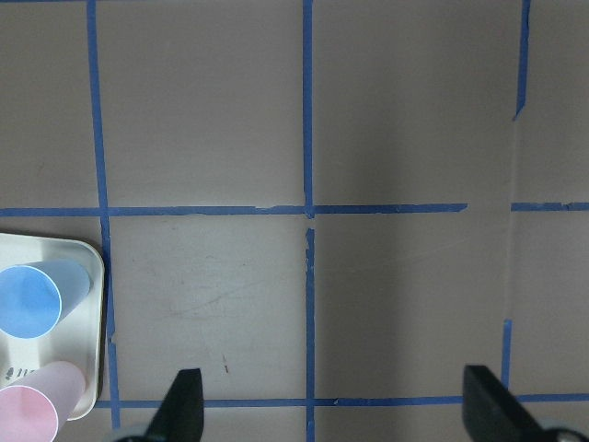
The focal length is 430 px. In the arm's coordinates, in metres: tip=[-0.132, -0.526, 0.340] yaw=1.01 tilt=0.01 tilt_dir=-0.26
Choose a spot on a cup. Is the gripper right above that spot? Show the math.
Cup: pixel (41, 292)
Where the gripper would land: (306, 236)
Error right in the image ≈ -0.305 m
Error up in the image ≈ -0.057 m
Image right, in the arm's axes = (cos(yaw), sin(yaw)) = (cos(1.01), sin(1.01)) = (0.532, 0.847)
Image up, in the arm's axes = (-sin(yaw), cos(yaw)) = (-0.847, 0.532)
Move = error right × image right + error up × image up = -0.305 × (0.532, 0.847) + (-0.057) × (-0.847, 0.532) = (-0.114, -0.289) m
New position = tip + move = (-0.132, -0.526) + (-0.114, -0.289) = (-0.246, -0.815) m
Length of the move = √((-0.114)² + (-0.289)²) = 0.311 m
Lined up (within 0.02 m)? 0.311 ≥ 0.02, so no
